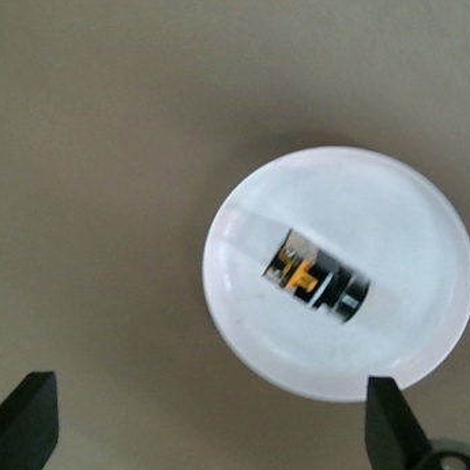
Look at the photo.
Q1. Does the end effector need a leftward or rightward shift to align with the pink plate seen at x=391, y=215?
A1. right

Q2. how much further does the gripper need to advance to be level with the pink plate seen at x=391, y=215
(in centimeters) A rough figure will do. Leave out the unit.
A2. 19

